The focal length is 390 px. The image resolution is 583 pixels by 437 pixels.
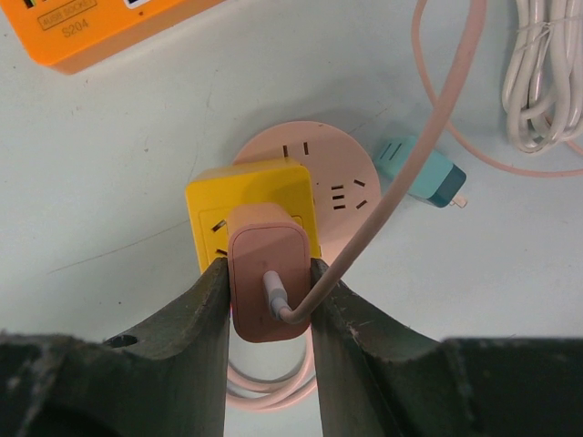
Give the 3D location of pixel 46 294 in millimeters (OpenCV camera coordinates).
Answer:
(-174, 54, 267)

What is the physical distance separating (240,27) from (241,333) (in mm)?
199

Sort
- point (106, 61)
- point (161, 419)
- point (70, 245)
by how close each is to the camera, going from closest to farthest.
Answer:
1. point (161, 419)
2. point (106, 61)
3. point (70, 245)

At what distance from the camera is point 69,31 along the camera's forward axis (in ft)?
0.682

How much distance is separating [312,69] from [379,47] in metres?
0.046

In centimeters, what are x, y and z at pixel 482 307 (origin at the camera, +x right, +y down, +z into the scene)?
(14.8, 6.9, 31.0)

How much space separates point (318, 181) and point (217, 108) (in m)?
0.083

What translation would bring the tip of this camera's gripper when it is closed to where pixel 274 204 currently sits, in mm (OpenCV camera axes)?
(0, -24, 22)

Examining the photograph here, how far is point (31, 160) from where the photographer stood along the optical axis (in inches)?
9.76

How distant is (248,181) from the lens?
0.180 meters

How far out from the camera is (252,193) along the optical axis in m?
0.181

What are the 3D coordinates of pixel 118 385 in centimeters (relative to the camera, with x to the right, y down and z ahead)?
(-2.1, 2.1, 4.7)

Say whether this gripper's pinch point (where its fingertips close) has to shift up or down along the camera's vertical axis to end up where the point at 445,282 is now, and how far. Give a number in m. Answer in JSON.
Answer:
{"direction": "down", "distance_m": 0.031}

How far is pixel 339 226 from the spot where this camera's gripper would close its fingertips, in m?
0.110

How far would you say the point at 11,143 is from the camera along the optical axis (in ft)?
0.801

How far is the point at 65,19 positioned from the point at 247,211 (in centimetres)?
15.7

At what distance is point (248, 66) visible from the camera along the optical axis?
0.253 meters

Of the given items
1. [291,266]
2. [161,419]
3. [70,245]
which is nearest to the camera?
[161,419]

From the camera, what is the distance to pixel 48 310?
27.0 cm

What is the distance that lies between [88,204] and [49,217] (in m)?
0.028

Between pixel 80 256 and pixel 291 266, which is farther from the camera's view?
pixel 80 256

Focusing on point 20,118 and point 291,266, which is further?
point 20,118

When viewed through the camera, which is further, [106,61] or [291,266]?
[106,61]

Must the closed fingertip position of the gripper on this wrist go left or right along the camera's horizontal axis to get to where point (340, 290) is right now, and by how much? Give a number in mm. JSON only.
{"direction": "right", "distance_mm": 21}

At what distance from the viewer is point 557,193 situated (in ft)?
0.979

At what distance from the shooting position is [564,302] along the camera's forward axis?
31.8 centimetres

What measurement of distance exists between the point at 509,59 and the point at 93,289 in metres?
0.330
